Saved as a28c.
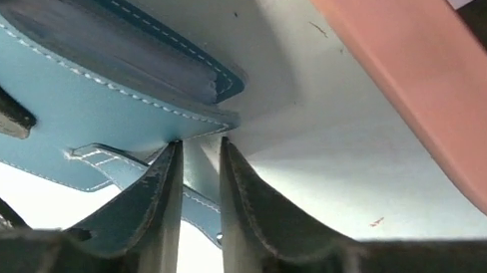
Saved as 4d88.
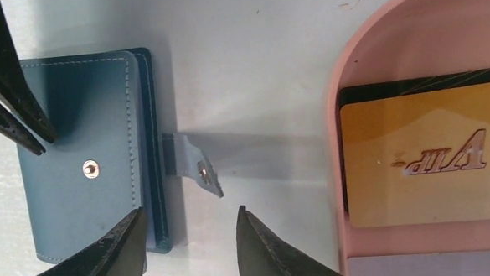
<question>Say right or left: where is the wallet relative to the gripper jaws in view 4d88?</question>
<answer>left</answer>
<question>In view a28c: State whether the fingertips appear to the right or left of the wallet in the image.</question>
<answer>right</answer>
